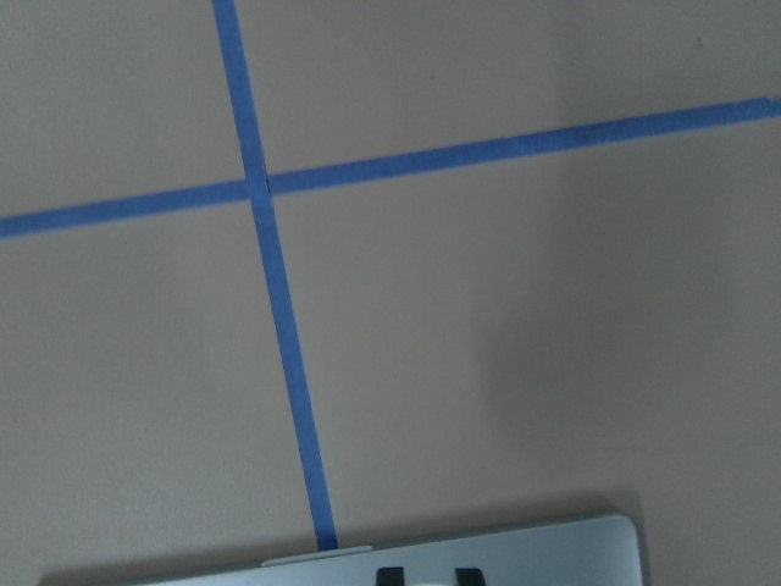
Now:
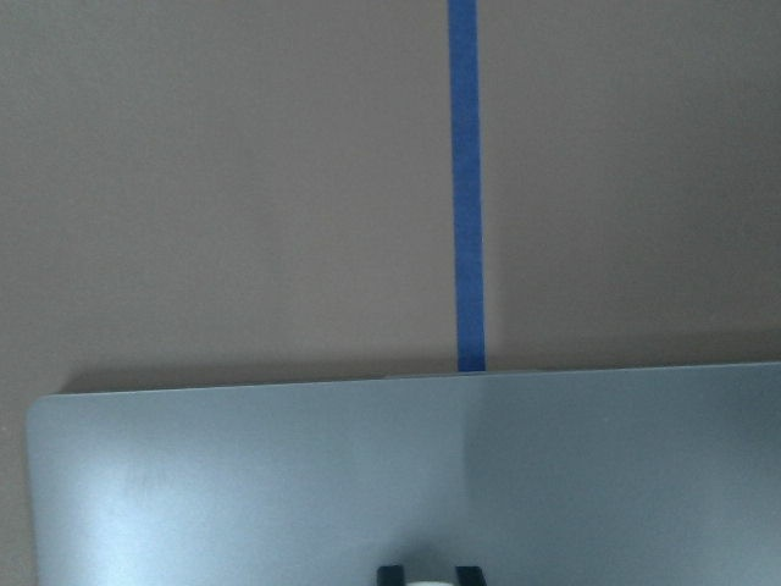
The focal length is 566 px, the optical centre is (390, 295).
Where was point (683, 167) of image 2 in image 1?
[581, 256]
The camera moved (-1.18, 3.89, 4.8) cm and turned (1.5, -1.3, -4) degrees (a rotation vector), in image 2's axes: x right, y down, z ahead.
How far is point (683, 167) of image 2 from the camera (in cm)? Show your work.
Same point in image 1: (581, 256)
Lens distortion: small
Corrected for the turn = (581, 256) rotated by (-1.5, 1.3, 4) degrees = (597, 285)
Disparity in y = 285 - 167 = 118 px
Pixels from centre = 285 - 295 = -10 px
Depth = (focal length * move down - pixels from centre * move ahead) / disparity = (566 * 3.89 - (-10) * 4.8) / 118 = (2201.74 - (-48)) / 118 = 2249.74 / 118 = 19.1 cm
